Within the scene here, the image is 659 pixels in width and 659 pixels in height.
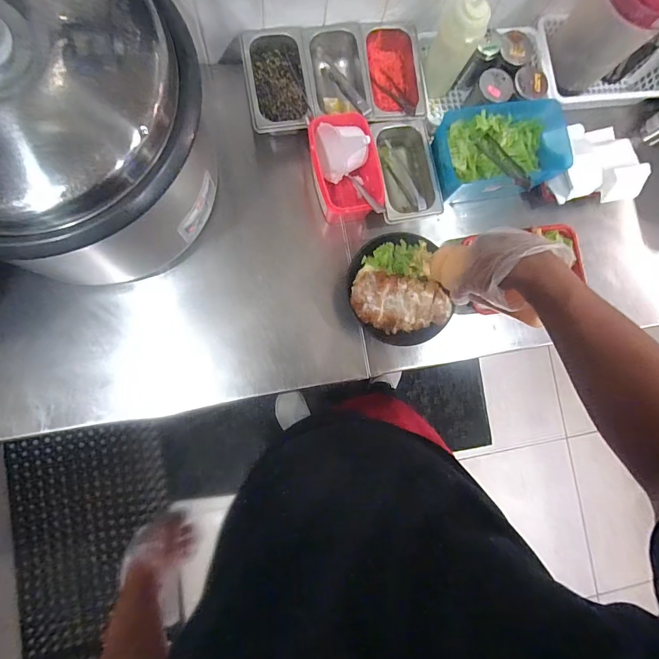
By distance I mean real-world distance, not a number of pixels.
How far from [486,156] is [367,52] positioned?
0.936ft

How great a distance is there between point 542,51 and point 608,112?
245 mm

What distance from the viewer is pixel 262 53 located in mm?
681

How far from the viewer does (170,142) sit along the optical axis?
17.37 inches

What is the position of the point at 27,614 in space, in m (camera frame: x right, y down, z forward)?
(-1.089, 1.030, 1.429)

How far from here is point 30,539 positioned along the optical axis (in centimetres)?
142.2

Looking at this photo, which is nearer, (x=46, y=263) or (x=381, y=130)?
(x=46, y=263)

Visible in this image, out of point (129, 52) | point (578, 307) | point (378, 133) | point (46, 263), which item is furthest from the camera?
point (378, 133)

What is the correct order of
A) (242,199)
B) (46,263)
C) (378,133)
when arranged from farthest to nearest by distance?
(242,199) → (378,133) → (46,263)

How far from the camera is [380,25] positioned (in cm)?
68.4

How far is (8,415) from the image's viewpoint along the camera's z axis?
2.028 ft

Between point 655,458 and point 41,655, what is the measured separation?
203.3 cm

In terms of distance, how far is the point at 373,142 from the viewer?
0.650 meters

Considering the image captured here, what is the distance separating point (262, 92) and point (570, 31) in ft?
1.893

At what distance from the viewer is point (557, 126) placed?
0.668 metres

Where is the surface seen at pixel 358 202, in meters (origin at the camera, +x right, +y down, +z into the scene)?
(0.053, -0.230, 0.721)

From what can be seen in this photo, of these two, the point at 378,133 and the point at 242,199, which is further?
the point at 242,199

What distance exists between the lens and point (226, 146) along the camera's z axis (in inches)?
30.75

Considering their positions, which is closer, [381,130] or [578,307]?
[578,307]

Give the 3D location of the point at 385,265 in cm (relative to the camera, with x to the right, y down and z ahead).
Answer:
(9.1, -10.5, 64.8)

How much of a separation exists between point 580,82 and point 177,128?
793mm

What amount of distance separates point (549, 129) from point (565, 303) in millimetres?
434

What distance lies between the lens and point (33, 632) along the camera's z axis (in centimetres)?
143.7
